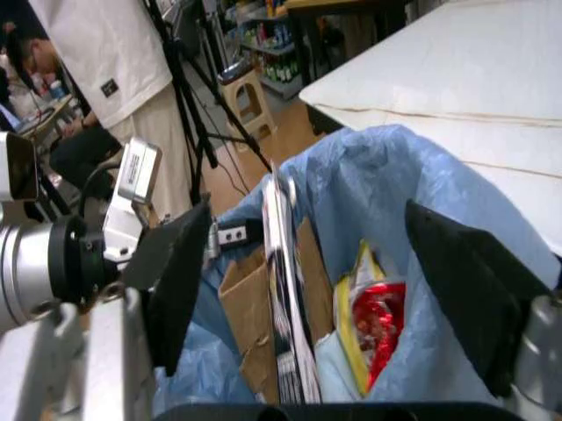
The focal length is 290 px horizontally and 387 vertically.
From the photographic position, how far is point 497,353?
80mm

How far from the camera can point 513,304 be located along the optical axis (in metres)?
0.074

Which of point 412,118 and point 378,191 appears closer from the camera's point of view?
point 378,191

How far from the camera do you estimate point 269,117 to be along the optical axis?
257.6cm

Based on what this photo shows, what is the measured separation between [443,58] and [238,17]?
377.4 cm

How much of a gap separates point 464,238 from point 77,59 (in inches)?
42.77

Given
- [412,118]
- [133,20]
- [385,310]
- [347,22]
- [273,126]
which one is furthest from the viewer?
[273,126]

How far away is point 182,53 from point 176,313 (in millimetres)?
1201

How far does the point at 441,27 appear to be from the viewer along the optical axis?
0.580m

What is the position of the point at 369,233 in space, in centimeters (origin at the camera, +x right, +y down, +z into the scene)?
(8.4, 1.6, 25.6)

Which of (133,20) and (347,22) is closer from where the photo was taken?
(133,20)

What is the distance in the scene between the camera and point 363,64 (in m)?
0.601

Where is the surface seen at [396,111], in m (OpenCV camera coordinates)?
(0.184, -0.112, 0.431)

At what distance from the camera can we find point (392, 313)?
233 mm

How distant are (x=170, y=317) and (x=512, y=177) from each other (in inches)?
12.84

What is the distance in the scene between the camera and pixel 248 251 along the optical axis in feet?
0.944

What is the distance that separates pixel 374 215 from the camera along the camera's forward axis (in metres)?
0.247

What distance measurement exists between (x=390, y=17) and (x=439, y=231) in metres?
1.290

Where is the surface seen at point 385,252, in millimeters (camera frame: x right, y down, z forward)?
(96, 28, 249)

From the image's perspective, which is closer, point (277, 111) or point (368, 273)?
point (368, 273)

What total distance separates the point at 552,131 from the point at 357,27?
198.4cm

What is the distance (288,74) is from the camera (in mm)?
2903

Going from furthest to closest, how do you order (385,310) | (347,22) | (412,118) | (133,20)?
1. (347,22)
2. (133,20)
3. (412,118)
4. (385,310)
